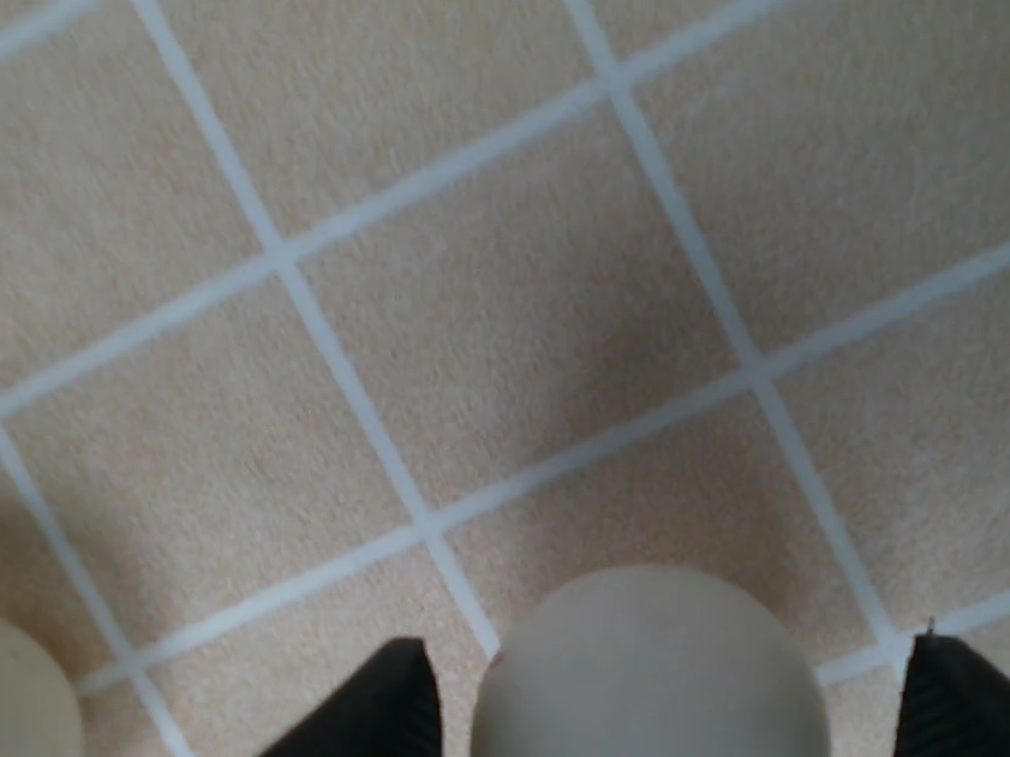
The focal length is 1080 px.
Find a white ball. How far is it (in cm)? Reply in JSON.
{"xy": [652, 731], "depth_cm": 10.5}
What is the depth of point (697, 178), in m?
0.13
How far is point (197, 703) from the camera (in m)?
0.15
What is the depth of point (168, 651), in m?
0.15
